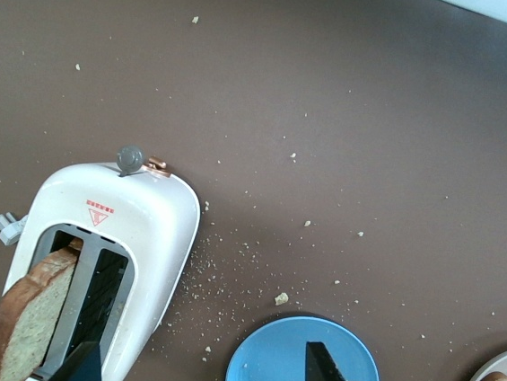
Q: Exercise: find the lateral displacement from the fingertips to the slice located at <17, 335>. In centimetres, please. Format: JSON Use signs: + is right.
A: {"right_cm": -14}
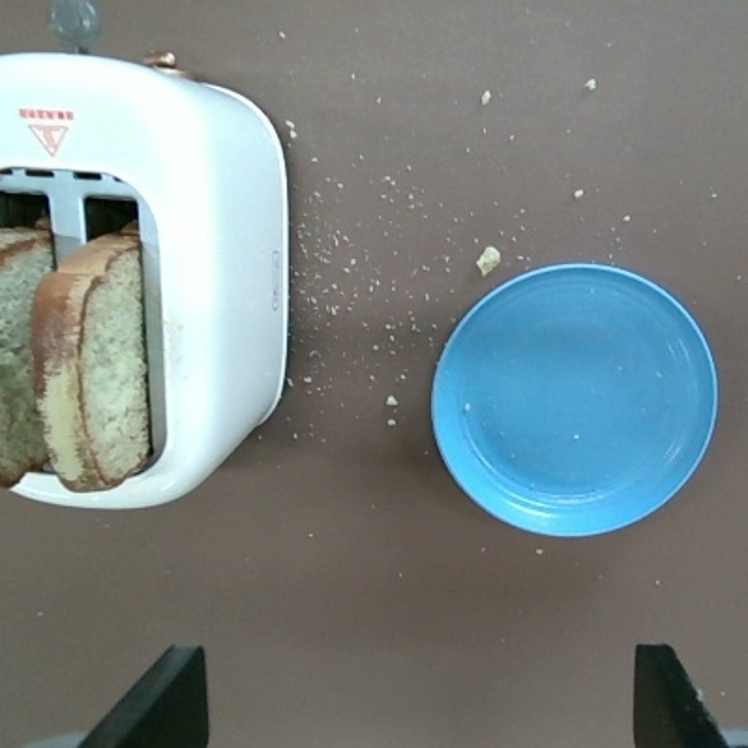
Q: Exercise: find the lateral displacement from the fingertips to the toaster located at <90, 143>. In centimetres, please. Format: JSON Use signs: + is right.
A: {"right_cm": -16}
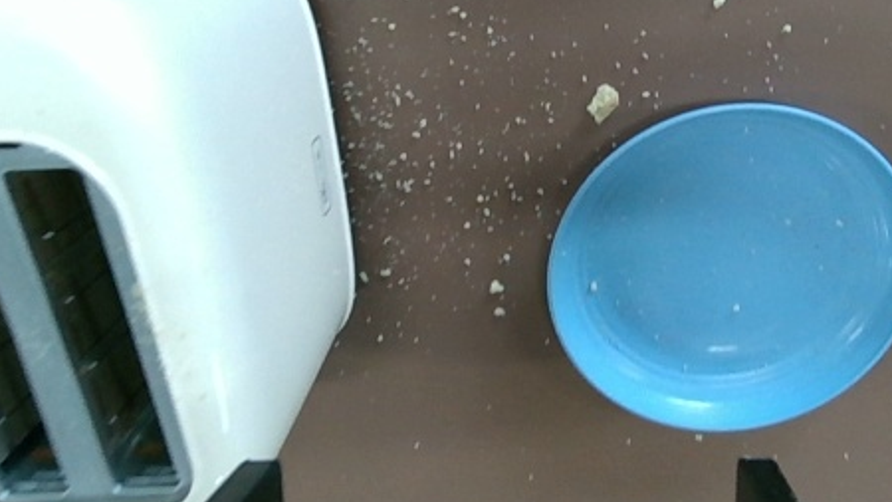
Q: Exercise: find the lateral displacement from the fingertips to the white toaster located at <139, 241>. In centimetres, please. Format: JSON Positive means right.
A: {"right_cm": -12}
